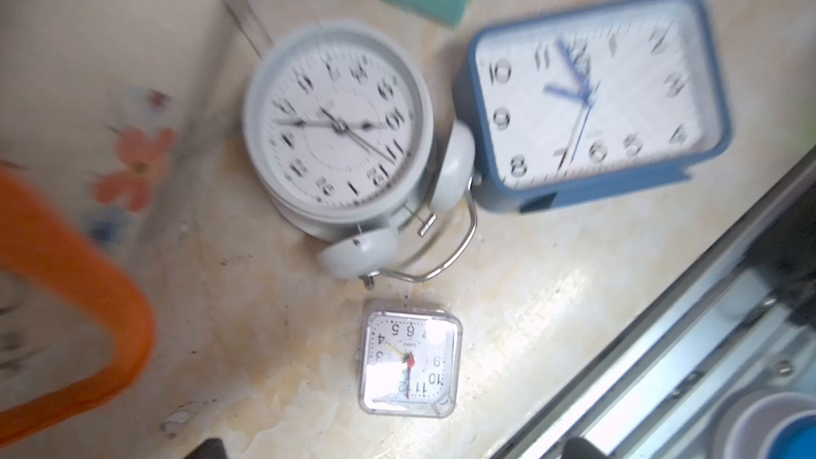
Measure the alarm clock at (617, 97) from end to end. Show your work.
True span ≈ 15.4 cm
Endpoints: (471, 127), (720, 76)
Span in the image = √((720 - 471)² + (127 - 76)²) = 254 px
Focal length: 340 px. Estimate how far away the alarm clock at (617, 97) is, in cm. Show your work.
Depth = focal length · true span / span in the image = 340 · 15.4 / 254 = 20.6 cm
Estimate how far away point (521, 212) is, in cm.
22.7
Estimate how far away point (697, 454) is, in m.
0.227
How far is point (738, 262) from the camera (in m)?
0.235
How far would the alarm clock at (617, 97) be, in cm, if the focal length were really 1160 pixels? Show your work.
Depth = focal length · true span / span in the image = 1160 · 15.4 / 254 = 70.3 cm
